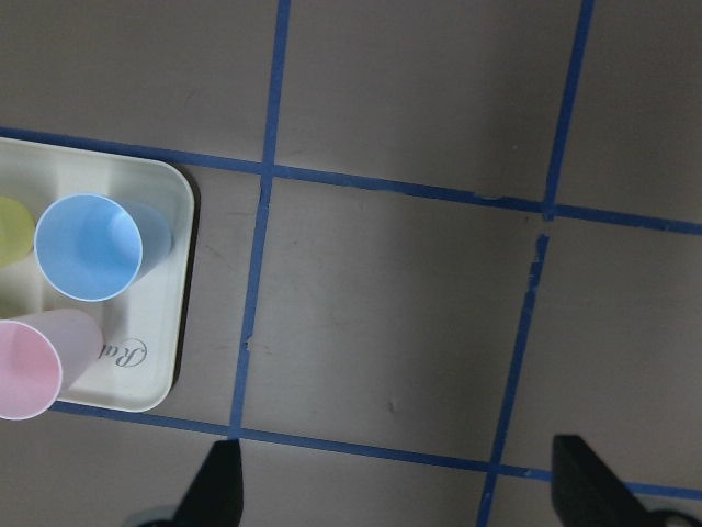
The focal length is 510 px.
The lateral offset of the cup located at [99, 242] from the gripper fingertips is 0.223 m to the left.
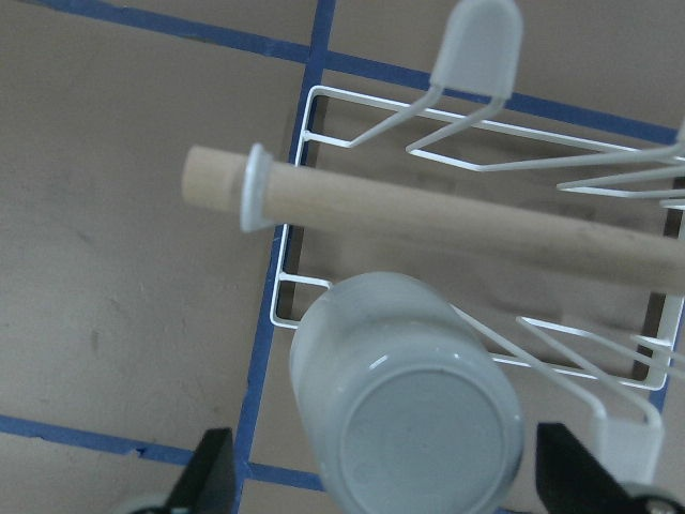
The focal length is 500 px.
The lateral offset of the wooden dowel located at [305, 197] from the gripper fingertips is 0.020 m to the left.
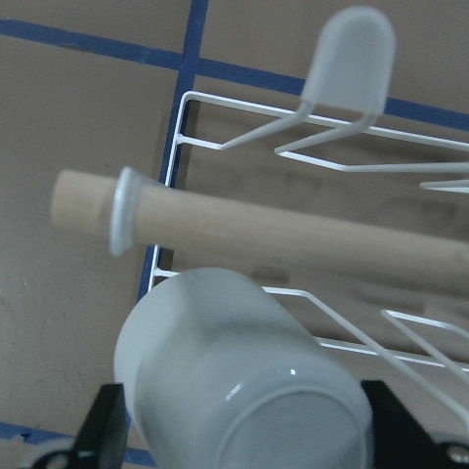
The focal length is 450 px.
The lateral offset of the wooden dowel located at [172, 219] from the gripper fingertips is 0.019 m to the left.
